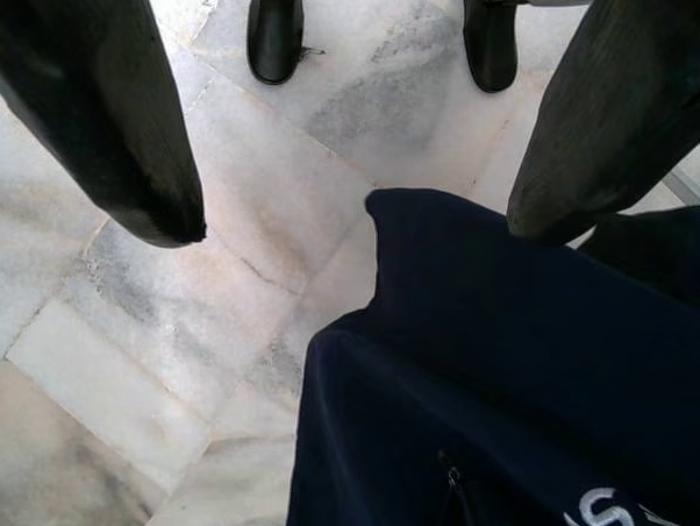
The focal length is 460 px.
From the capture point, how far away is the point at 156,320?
0.65 m

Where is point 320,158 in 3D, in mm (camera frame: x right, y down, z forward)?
(-41, -143, 644)

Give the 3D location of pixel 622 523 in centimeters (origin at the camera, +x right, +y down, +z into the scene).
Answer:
(6.9, 6.5, 11.4)

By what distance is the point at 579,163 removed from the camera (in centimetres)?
7.7

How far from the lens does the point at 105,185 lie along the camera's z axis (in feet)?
0.23

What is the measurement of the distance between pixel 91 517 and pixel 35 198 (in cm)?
47.6

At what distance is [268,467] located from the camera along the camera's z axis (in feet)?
2.34

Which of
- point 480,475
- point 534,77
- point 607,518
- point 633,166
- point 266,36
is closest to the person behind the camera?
point 633,166

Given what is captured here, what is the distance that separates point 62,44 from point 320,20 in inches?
24.70

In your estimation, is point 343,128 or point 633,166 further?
point 343,128

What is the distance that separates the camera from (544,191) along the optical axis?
0.09 meters

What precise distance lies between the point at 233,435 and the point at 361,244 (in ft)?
1.14

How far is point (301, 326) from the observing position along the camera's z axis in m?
0.68

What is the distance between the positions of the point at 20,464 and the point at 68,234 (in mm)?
347

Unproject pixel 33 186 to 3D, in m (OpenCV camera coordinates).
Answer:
(-0.413, -0.099, 0.600)

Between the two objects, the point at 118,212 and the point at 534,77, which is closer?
the point at 118,212

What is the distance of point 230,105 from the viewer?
2.025 ft

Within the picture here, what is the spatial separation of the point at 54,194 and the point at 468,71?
58.4cm

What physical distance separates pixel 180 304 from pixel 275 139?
0.27m

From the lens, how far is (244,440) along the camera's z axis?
699 millimetres

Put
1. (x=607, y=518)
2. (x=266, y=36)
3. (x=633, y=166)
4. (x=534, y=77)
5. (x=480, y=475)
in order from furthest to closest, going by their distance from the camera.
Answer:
1. (x=534, y=77)
2. (x=266, y=36)
3. (x=480, y=475)
4. (x=607, y=518)
5. (x=633, y=166)

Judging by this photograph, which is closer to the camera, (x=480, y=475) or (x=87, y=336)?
(x=480, y=475)

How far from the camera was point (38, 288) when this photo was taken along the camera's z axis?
24.42 inches
